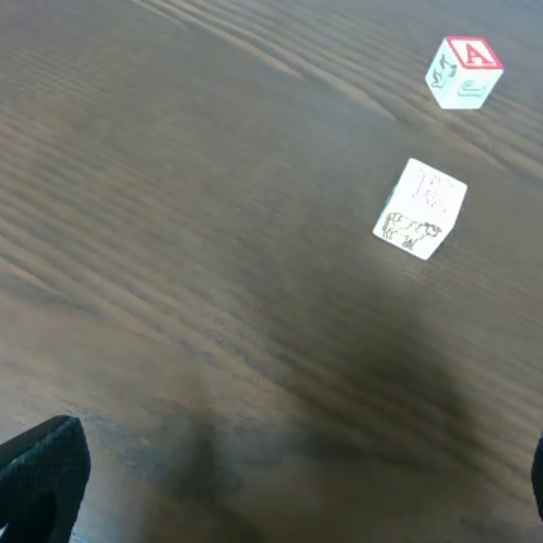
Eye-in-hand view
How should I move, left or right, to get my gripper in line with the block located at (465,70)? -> right
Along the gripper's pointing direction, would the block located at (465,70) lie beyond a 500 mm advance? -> no
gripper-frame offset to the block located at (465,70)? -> 91 mm right, 53 mm up, 232 mm forward
